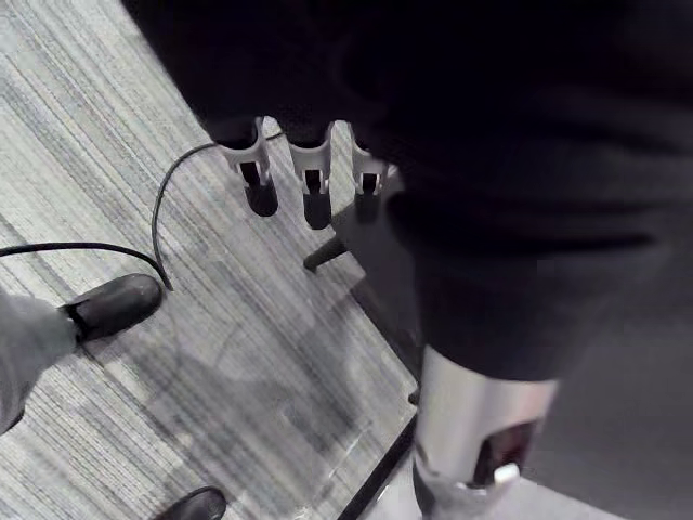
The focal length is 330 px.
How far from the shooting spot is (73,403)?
0.47 metres

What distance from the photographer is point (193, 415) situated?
541 millimetres

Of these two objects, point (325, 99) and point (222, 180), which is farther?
point (222, 180)

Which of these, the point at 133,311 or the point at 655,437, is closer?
the point at 655,437

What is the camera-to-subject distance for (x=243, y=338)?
58.9cm

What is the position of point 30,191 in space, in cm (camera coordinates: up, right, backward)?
(11.6, -47.3, -47.0)

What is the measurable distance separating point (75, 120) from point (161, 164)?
0.13m

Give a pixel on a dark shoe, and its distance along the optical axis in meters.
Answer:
(115, 307), 0.474 meters

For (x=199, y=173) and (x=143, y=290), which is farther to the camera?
(x=199, y=173)

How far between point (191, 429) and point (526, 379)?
2.025 feet

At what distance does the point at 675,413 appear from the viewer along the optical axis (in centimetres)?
25.0

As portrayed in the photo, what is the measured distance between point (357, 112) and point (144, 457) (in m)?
0.64

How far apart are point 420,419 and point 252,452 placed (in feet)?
2.02

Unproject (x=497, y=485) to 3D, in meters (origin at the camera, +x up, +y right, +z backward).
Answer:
(-0.042, 0.028, -0.065)

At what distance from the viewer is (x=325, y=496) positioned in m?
0.63

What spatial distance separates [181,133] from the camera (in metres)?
0.57

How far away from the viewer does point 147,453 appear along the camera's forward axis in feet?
1.67

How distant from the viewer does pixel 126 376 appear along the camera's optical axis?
1.654 feet
